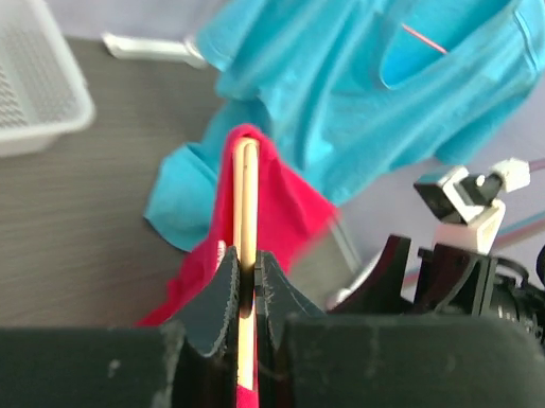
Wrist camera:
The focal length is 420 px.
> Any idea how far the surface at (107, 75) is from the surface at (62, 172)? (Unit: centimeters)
I get 20.9 cm.
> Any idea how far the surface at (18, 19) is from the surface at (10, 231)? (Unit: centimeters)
I get 28.8 cm.
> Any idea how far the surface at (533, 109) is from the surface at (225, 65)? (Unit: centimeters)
I get 47.4 cm.
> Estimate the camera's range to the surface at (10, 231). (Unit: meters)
It's roughly 0.476 m from the lens.
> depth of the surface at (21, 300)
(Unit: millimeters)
Roughly 449 mm from the viewpoint.
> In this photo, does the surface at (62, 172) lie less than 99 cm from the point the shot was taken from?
Yes
